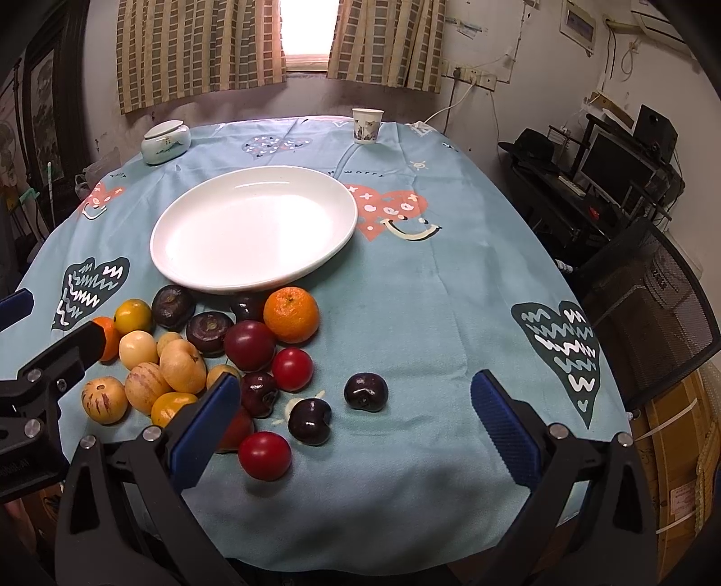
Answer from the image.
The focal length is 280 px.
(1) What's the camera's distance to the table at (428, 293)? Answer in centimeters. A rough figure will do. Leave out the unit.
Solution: 28
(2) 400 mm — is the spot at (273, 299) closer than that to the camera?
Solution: Yes
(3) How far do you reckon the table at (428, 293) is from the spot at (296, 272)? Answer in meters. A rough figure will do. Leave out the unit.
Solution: 0.13
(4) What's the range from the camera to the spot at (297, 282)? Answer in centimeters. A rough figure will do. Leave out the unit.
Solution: 28
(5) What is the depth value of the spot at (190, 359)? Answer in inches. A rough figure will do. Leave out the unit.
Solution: 7
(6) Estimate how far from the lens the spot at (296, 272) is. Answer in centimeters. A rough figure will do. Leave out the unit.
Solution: 24
